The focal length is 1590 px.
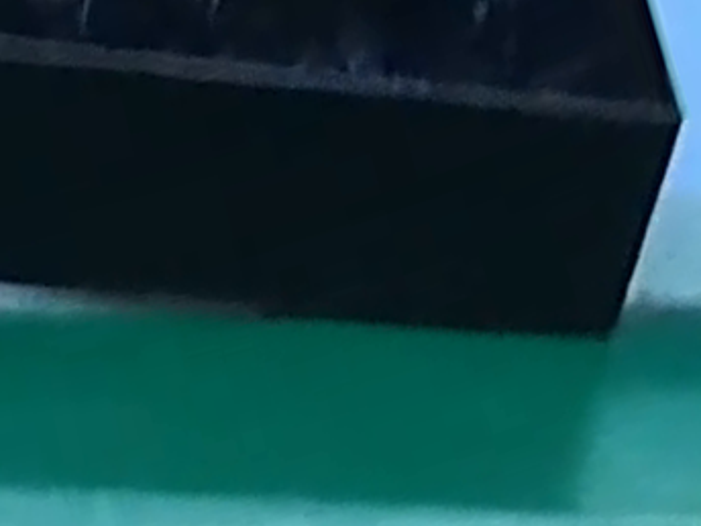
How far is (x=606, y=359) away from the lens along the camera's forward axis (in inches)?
20.39

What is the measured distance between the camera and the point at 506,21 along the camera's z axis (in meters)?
0.59

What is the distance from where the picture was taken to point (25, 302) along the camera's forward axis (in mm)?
504

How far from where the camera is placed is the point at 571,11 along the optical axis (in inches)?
22.94

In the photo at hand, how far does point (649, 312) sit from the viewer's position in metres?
0.52
